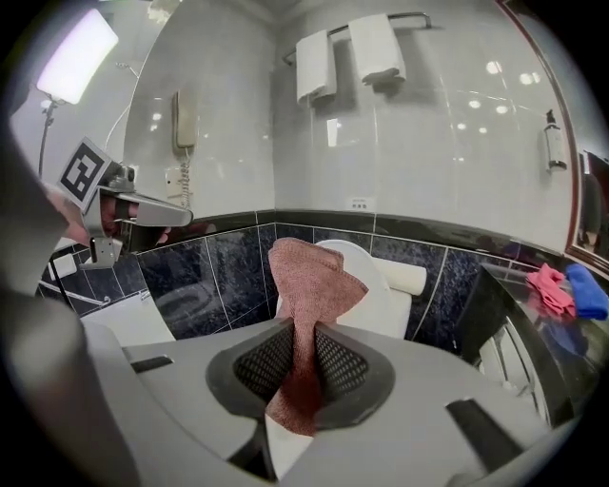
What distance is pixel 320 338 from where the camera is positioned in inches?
3.41

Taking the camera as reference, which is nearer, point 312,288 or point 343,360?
point 343,360

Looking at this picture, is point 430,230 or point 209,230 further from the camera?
point 209,230

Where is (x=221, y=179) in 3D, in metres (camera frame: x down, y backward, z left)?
(-0.241, -0.442, 0.304)

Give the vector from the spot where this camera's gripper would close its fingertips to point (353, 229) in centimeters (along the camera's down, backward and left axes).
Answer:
(-11.1, -36.7, -16.7)

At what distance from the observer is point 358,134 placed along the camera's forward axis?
37.2 centimetres

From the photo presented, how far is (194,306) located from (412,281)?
71.8cm

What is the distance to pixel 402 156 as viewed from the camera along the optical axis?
0.324 m

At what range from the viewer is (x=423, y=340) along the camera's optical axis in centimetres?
39.1

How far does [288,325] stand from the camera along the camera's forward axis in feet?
0.300

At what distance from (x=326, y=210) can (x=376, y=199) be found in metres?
0.179

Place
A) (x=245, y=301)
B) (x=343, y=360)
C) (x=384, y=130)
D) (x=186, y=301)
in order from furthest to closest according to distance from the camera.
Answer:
(x=245, y=301) → (x=186, y=301) → (x=384, y=130) → (x=343, y=360)

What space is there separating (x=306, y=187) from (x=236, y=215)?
295mm

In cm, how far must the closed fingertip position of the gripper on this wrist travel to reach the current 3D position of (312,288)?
2.4

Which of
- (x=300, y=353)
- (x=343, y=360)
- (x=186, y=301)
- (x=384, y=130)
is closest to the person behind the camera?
(x=343, y=360)

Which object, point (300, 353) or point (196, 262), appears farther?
point (196, 262)

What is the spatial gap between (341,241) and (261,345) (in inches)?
10.70

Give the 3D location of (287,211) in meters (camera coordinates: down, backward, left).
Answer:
(-0.157, -0.627, 0.083)

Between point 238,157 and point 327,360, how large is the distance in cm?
63.7

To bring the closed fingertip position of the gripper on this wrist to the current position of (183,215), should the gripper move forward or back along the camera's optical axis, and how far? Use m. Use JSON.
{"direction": "forward", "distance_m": 0.050}

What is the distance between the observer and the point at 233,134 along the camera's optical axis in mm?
427

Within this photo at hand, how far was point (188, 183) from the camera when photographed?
322 millimetres

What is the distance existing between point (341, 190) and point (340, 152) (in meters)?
0.131

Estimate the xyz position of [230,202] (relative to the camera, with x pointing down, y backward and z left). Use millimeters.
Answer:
(-168, -491, 284)

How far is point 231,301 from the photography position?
22.03 inches

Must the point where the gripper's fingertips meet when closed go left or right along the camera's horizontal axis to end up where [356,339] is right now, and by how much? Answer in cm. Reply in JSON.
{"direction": "right", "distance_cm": 3.6}

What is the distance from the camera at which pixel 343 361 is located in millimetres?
65
